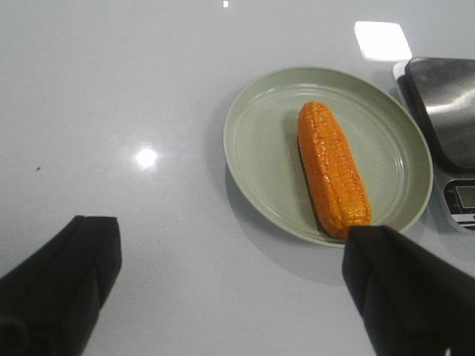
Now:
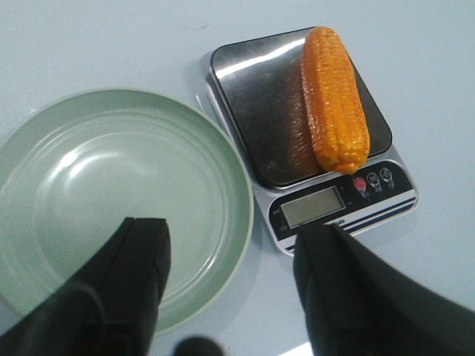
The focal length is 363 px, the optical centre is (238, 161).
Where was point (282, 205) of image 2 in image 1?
[456, 187]
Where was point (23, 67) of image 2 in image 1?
[256, 48]
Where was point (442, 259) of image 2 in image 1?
out of view
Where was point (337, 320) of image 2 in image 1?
on the gripper
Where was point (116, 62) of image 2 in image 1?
[320, 59]
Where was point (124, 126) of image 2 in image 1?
[325, 101]
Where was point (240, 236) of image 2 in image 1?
[417, 200]
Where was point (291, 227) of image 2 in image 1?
[463, 206]
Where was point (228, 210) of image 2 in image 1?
[405, 181]
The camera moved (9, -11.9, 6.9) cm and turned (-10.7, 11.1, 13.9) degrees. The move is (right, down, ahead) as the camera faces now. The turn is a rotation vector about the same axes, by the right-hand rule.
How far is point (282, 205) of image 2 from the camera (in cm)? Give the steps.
Same point in image 1: (456, 187)
Lens distortion: small
Corrected for the turn = (456, 187) rotated by (10.7, -11.1, -13.9) degrees = (364, 79)
Shift in y = 79 - 205 = -126 px
Pixels from centre = 79 - 161 = -82 px
Depth = (focal length × move down - pixels from centre × move ahead) / shift = (363 × (-11.9) - (-82) × 6.9) / (-126) = (-4319.7 - (-565.8)) / (-126) = -3753.9 / (-126) = 29.8 cm
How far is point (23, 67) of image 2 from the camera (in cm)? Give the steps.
Same point in image 1: (256, 48)
Lens distortion: small
Corrected for the turn = (256, 48) rotated by (10.7, -11.1, -13.9) degrees = (145, -26)
Shift in x = 145 - 23 = 122 px
Pixels from centre = 145 - 238 = -93 px
Depth = (focal length × move right - pixels from centre × move ahead) / shift = (363 × 9 - (-93) × 6.9) / 122 = (3267 - (-641.7)) / 122 = 3908.7 / 122 = 32.0 cm
